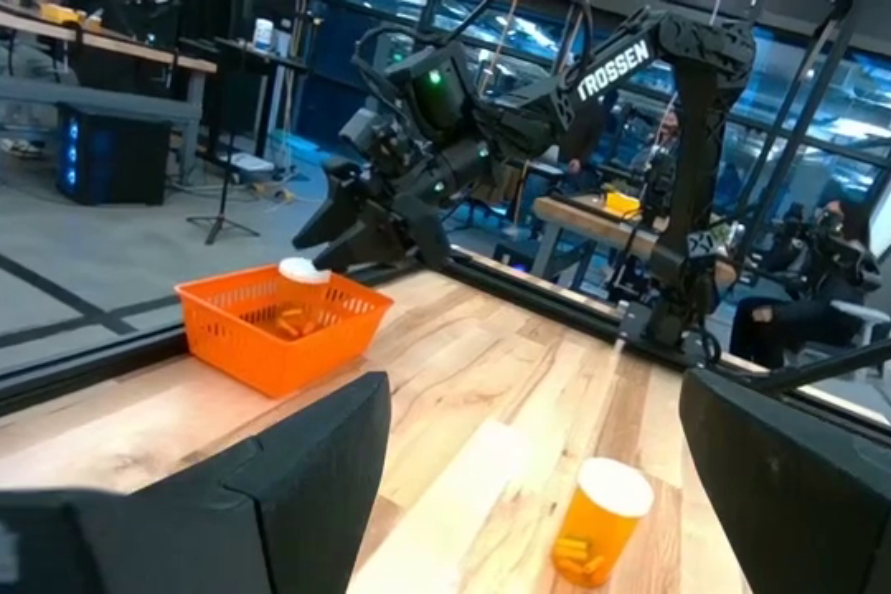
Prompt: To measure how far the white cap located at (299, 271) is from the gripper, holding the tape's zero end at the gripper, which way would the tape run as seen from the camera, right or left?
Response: left

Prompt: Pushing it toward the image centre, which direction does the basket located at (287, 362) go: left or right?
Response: right

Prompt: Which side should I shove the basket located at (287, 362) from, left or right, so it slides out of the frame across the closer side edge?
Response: right

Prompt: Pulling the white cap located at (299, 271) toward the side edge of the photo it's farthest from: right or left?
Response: right

